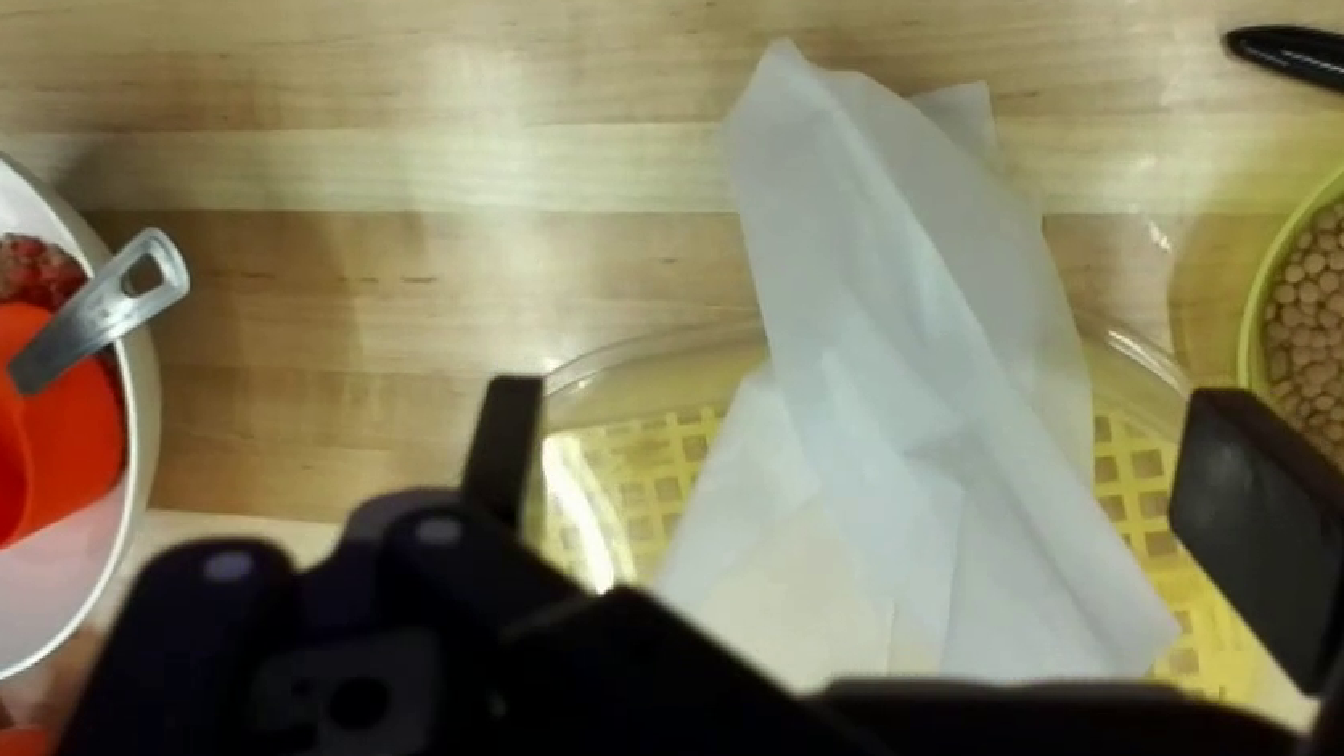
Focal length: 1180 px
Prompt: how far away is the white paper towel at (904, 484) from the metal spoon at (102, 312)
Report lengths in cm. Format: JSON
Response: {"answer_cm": 21.5}

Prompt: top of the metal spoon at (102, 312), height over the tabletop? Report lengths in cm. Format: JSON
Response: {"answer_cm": 8.1}

